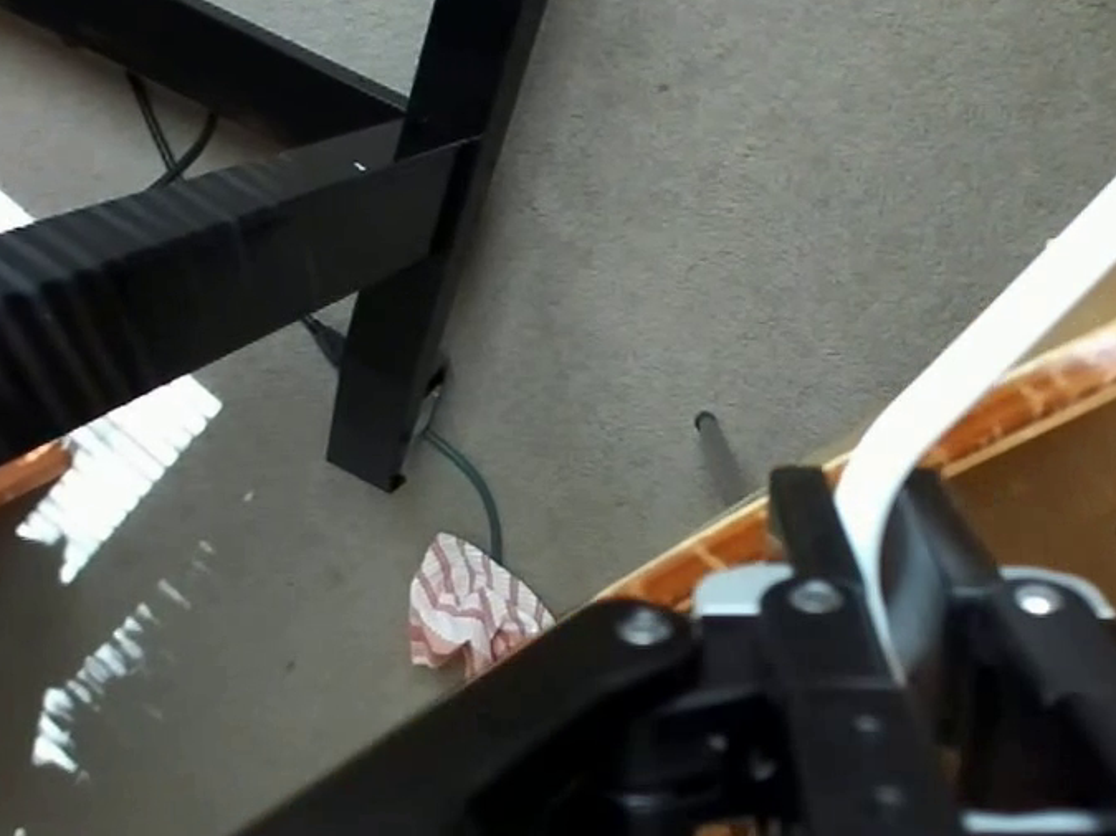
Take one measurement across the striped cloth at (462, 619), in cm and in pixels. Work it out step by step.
Actual size ≈ 13.2 cm
Opposite edges: (427, 665), (503, 569)
Size in the image = √((503 - 427)² + (665 - 569)²) = 122 px
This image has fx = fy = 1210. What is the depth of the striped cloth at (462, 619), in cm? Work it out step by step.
Depth = focal length · actual size / size in the image = 1210 · 13.2 / 122 = 130.9 cm
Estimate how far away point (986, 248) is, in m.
0.979
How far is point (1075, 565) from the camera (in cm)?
63.5
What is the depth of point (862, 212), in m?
1.004
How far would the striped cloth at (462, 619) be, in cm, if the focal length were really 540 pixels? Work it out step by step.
Depth = focal length · actual size / size in the image = 540 · 13.2 / 122 = 58.4 cm
